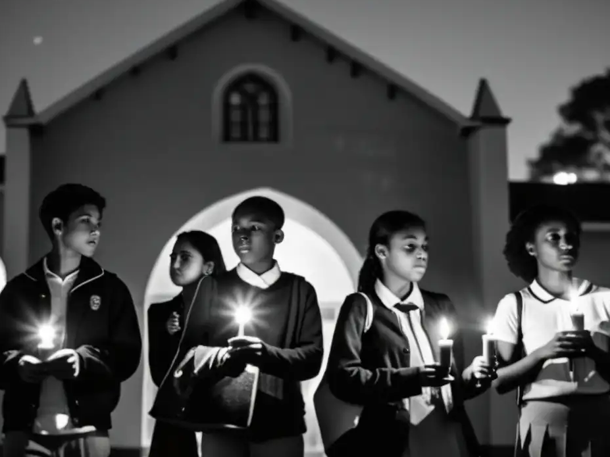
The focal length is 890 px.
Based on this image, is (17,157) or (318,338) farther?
(17,157)

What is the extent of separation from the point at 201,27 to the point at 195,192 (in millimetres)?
2318

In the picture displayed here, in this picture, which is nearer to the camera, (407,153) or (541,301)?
(541,301)

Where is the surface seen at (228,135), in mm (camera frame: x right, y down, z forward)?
(-1088, -1322, 12639)

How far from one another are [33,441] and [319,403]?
56.2 inches

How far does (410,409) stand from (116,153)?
351 inches

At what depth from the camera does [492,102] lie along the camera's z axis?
12524mm

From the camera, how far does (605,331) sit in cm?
459

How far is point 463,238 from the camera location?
12418 millimetres

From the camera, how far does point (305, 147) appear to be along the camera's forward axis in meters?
12.5

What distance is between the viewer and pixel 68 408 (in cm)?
443

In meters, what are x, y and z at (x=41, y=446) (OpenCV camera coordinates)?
(-1.30, 1.07, 4.35)

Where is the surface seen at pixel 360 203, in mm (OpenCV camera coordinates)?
(771, -349, 12381)

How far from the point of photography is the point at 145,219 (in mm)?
12280

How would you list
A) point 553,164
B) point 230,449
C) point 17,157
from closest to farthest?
point 230,449 < point 17,157 < point 553,164

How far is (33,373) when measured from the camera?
4284 mm

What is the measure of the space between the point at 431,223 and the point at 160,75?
14.3 ft

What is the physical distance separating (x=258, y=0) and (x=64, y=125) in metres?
3.26

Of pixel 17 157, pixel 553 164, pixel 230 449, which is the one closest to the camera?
pixel 230 449

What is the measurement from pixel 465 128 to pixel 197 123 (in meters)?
3.78

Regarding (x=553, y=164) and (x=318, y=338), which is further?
(x=553, y=164)

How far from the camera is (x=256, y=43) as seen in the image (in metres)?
12.6

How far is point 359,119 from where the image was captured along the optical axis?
1259 centimetres
